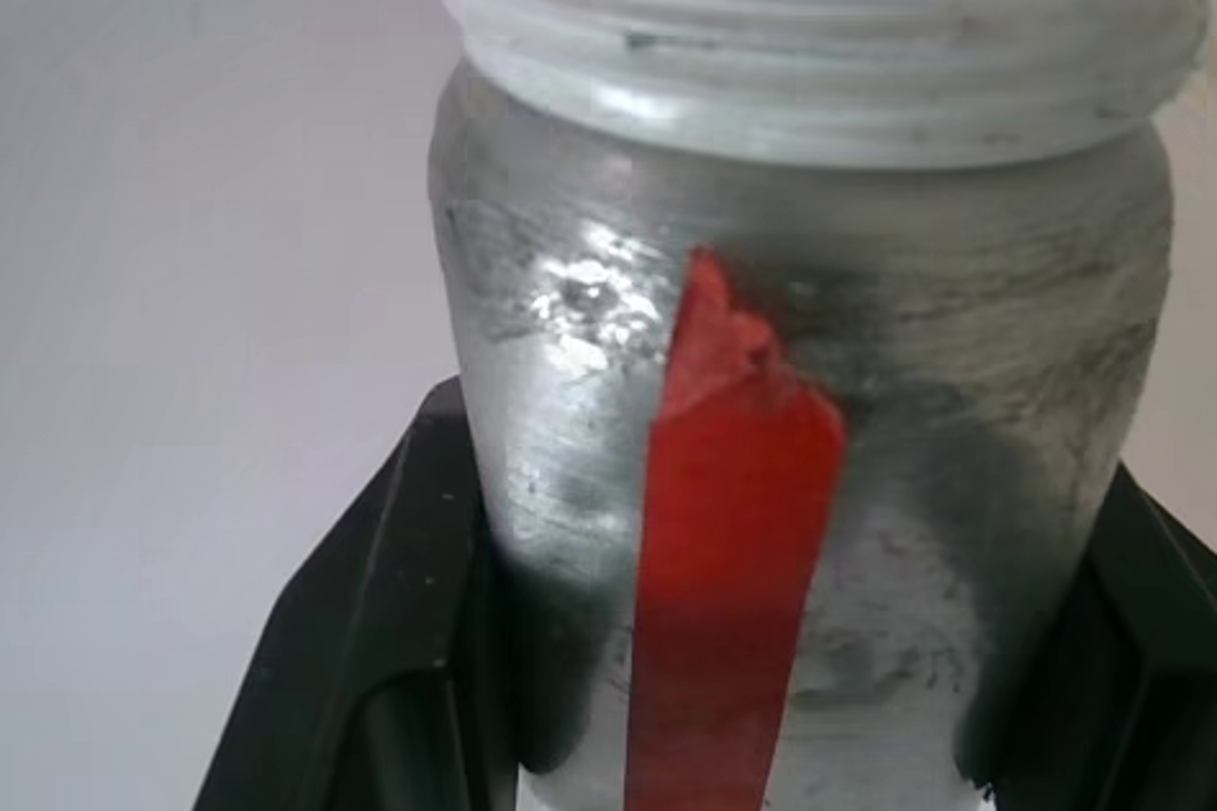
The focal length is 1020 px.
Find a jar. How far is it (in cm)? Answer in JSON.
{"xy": [812, 352], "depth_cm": 5.4}
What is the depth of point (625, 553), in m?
0.060
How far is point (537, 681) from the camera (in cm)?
7.1
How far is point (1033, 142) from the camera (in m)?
0.053
